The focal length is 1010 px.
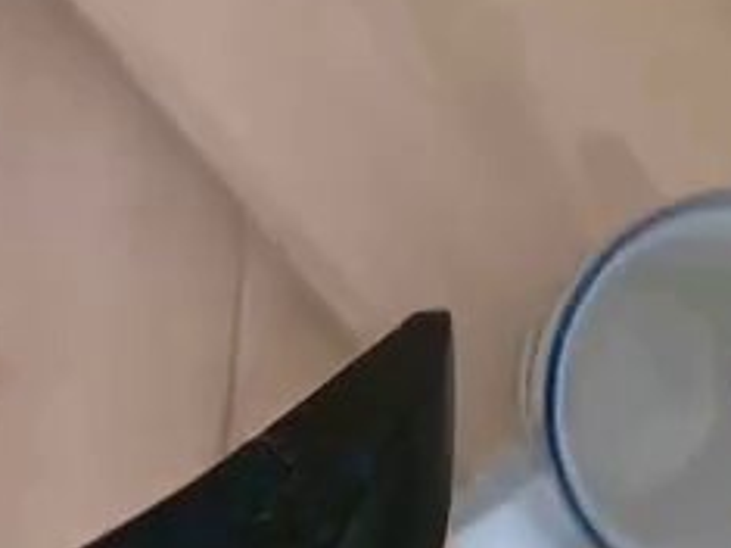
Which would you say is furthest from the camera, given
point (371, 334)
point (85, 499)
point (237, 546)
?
point (85, 499)

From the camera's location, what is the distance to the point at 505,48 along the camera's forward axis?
12.45 inches

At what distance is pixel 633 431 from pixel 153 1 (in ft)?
0.65

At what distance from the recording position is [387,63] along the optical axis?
0.32 m

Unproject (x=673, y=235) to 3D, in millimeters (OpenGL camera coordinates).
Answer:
(67, 8, -211)

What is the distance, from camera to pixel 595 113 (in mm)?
315

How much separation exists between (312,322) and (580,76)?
12.2cm

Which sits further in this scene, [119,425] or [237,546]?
[119,425]

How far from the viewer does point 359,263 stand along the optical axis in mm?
311

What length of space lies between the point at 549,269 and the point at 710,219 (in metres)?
0.10

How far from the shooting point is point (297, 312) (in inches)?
13.86

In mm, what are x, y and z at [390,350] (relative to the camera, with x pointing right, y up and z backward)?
(3, -7, -95)

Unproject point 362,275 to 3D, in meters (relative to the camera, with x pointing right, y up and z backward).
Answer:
(0.000, 0.000, -0.311)

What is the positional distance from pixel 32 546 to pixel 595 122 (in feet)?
0.73

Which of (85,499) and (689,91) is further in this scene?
(85,499)

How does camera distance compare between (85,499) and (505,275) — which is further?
(85,499)

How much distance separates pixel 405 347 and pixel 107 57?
0.29 metres

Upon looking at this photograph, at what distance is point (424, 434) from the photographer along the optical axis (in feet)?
0.28

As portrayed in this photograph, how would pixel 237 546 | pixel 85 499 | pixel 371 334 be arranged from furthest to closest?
pixel 85 499
pixel 371 334
pixel 237 546

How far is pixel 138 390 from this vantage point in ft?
1.15

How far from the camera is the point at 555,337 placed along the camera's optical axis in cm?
20.3

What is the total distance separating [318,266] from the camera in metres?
0.31
